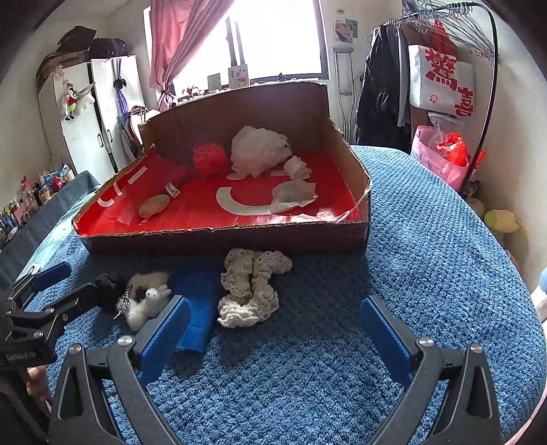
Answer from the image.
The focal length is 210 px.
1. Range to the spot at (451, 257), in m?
Approximately 0.149 metres.
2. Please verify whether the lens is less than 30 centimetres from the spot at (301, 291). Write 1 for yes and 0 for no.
1
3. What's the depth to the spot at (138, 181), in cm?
Around 31.9 centimetres.
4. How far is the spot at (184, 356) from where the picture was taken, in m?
That's 0.120 metres.
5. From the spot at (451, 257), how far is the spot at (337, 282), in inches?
It's about 4.9 inches.
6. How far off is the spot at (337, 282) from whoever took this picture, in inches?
Approximately 6.1 inches.
